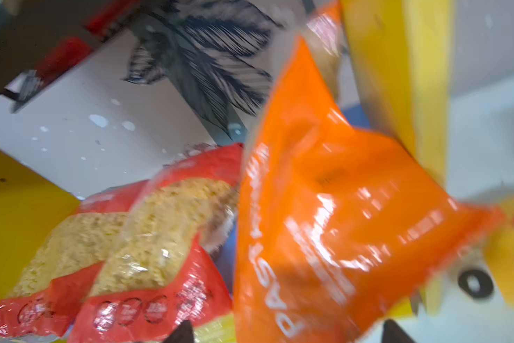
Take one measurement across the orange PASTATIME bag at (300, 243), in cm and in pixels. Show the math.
Real span: about 14.6 cm
Edge pixels: (235, 319), (392, 139)
Span in the image = sqrt((392 - 235)^2 + (319 - 139)^2) = 239 px
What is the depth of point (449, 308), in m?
0.254
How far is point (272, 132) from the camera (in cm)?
16.7
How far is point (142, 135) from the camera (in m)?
0.539
